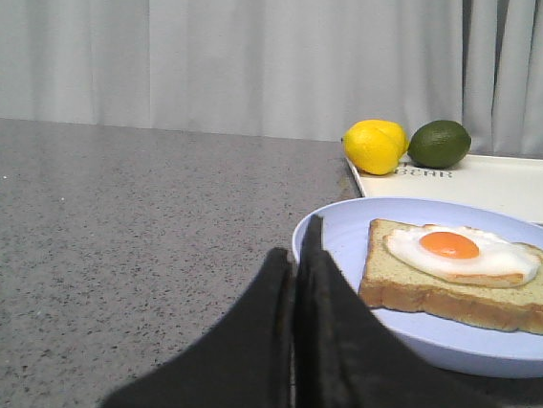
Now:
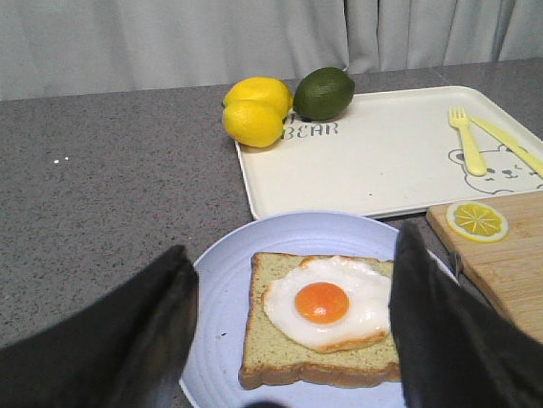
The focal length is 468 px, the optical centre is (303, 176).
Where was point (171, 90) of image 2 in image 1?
[292, 139]
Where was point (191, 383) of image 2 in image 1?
hidden
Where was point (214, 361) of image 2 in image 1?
hidden
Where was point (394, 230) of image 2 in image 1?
[525, 223]
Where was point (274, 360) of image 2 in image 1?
[398, 279]
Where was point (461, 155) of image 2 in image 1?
out of view
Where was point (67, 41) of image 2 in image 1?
[217, 84]
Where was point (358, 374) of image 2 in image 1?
[494, 306]
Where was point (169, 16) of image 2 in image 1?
[304, 74]
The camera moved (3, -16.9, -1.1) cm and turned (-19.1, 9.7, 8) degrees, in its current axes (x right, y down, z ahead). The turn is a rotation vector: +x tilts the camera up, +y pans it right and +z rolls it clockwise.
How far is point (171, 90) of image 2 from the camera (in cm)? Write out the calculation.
Match in image 1: (292, 139)
Lens distortion: small
With the camera's turn undone = (292, 139) rotated by (19.1, -9.7, -8) degrees = (189, -23)
Disparity in y = -23 - 90 = -113 px
Pixels from centre = -23 - 176 = -199 px
Depth = (focal length * move down - pixels from centre * move ahead) / disparity = (468 * (-16.9) - (-199) * (-1.1)) / (-113) = (-7909.2 - 218.9) / (-113) = -8128.1 / (-113) = 71.9 cm
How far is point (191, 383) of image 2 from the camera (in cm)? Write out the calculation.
Match in image 1: hidden, so can't triangulate
Depth ≈ 30.9 cm
